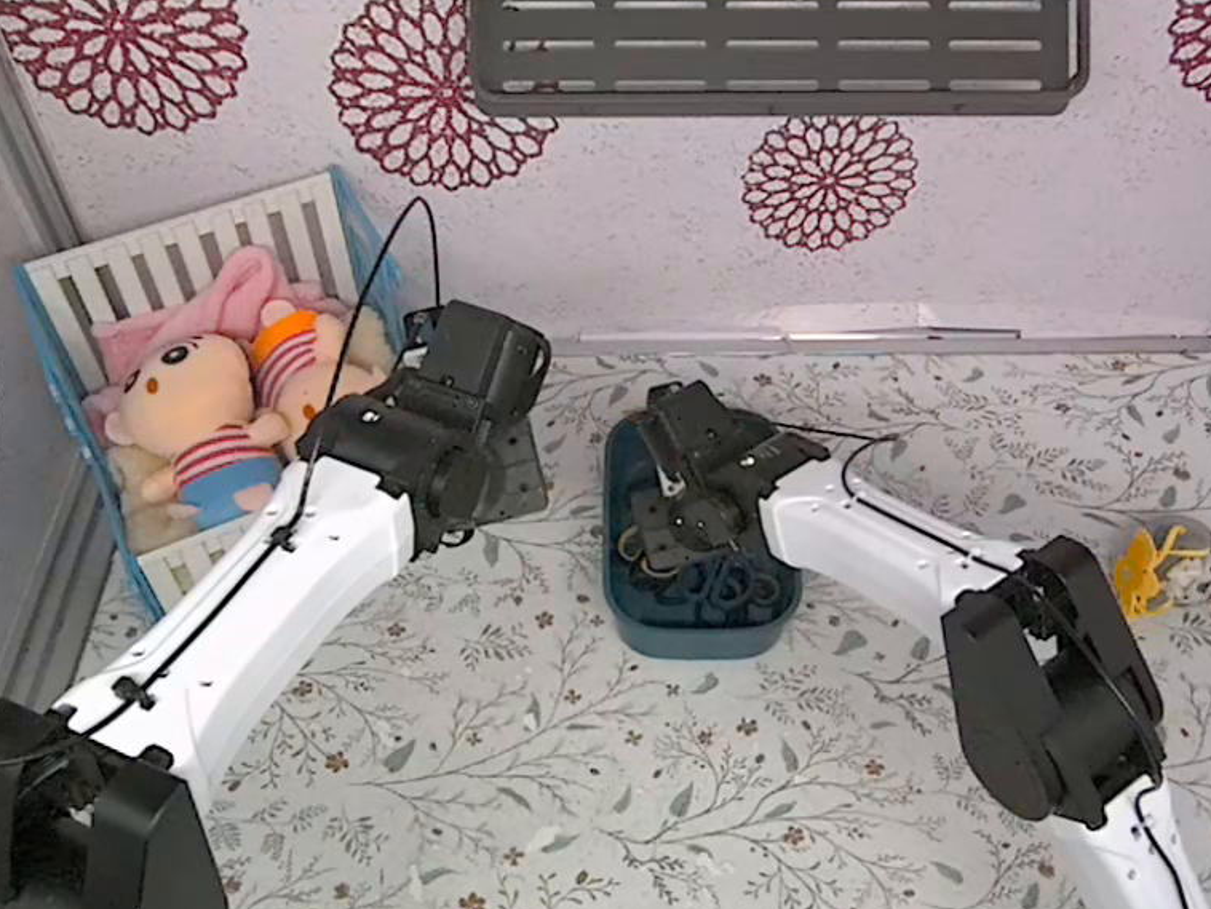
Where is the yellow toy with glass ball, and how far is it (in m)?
(1167, 566), 0.989 m
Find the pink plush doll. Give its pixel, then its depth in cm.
(174, 385), 98.5 cm
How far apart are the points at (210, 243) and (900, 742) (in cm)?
74.5
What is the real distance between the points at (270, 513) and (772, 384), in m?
0.741
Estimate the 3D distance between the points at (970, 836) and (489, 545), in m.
0.475
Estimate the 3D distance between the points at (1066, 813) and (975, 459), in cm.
57.1
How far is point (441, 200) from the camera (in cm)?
114.4
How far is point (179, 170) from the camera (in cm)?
111.7
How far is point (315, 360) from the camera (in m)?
1.040
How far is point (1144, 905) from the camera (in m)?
0.637
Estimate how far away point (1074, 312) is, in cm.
128.4
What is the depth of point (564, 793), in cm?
93.4
